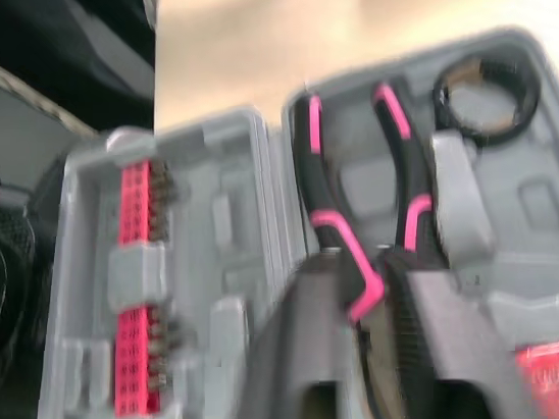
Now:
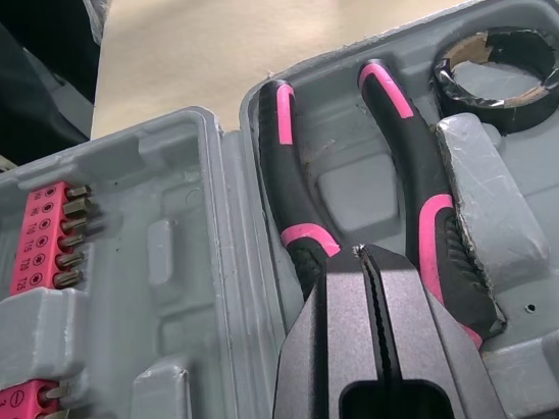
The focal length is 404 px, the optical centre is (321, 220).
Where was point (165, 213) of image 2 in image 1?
[223, 189]
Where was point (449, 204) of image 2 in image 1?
[429, 206]
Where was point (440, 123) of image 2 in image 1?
[432, 140]
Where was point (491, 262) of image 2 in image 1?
[453, 248]
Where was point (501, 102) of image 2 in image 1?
[479, 131]
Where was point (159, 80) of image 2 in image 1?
[213, 70]
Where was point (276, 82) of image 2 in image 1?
[310, 97]
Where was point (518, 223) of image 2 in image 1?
[475, 223]
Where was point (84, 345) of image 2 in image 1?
[172, 283]
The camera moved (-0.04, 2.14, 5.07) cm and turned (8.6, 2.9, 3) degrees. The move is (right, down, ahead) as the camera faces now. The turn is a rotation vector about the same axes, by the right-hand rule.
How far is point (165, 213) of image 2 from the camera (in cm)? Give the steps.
Same point in image 1: (223, 189)
Lens distortion: small
Corrected for the turn = (223, 189) rotated by (-8.6, -2.9, -3) degrees = (201, 256)
Parallax in y = 256 - 213 = 43 px
Pixels from centre = 256 - 220 = 36 px
Depth = (focal length · move down - pixels from centre · move ahead) / parallax = (404 · 2.14 - 36 · 5.07) / 43 = (864.56 - 182.52) / 43 = 682.04 / 43 = 15.9 cm
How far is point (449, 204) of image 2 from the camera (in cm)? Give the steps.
Same point in image 1: (429, 206)
Lens distortion: small
Corrected for the turn = (429, 206) rotated by (-8.6, -2.9, -3) degrees = (409, 262)
Parallax in y = 262 - 204 = 58 px
Pixels from centre = 262 - 220 = 42 px
Depth = (focal length · move down - pixels from centre · move ahead) / parallax = (404 · 2.14 - 42 · 5.07) / 58 = (864.56 - 212.94) / 58 = 651.62 / 58 = 11.2 cm
